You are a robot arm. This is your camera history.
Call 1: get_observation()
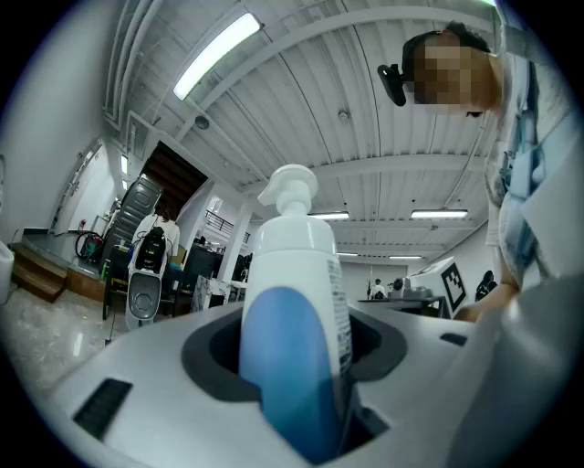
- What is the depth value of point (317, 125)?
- approx. 1.49 metres
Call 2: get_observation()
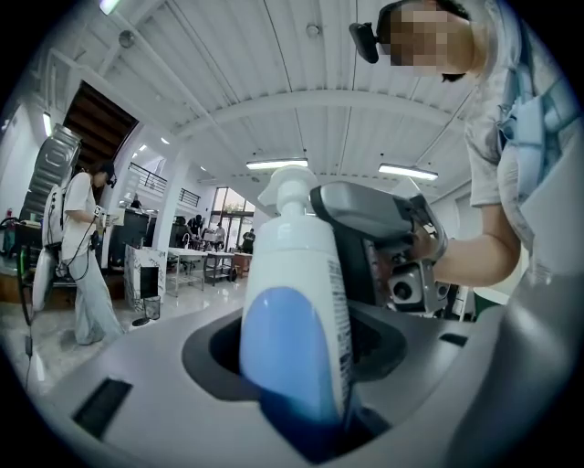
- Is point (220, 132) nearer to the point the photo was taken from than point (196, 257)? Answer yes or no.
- yes
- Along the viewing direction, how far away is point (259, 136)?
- approx. 2.06 metres
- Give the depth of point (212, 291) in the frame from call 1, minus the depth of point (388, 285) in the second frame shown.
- 1.84 metres
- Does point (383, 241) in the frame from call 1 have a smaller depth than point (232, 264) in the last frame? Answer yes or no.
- no
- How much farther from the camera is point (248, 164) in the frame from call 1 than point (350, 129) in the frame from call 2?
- 0.69 metres
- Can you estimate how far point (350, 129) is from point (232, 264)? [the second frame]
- approx. 4.03 metres
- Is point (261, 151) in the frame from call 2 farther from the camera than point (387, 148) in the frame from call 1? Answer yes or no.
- yes
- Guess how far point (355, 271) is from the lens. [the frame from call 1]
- approx. 4.98 metres
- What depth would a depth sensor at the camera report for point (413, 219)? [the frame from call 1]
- approx. 2.71 metres
